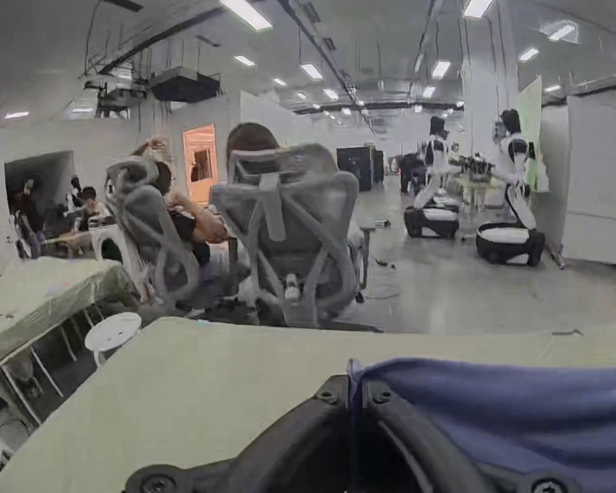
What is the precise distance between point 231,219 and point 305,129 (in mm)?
6684

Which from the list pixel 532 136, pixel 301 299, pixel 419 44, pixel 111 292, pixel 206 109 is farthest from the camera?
pixel 206 109

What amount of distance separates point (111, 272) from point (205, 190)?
5.626 meters

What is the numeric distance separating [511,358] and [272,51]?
7372 millimetres

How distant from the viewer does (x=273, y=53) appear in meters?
5.710

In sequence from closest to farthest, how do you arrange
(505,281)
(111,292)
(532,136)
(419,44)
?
(111,292) < (505,281) < (532,136) < (419,44)

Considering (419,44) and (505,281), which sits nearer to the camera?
(505,281)

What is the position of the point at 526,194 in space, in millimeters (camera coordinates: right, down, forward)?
(2111, -561, 2062)

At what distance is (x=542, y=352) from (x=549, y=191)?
9.146 ft

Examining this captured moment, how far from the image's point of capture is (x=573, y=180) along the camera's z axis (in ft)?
5.663

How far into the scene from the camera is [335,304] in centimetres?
114.1

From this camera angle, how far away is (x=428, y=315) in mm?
1595

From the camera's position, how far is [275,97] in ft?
22.188

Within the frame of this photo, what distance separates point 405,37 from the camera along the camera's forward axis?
16.396 feet

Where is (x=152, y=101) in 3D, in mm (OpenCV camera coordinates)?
(-4119, -3704, 5777)

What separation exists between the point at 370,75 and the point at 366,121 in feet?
4.168

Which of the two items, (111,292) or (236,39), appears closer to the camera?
(111,292)

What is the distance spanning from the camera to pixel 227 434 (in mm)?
489

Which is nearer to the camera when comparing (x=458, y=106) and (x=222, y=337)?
(x=222, y=337)

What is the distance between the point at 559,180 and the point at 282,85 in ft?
22.244

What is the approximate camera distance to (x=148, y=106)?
5829 millimetres

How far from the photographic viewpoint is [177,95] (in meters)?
5.623

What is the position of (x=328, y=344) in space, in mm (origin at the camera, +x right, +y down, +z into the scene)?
(56, 289, 774)
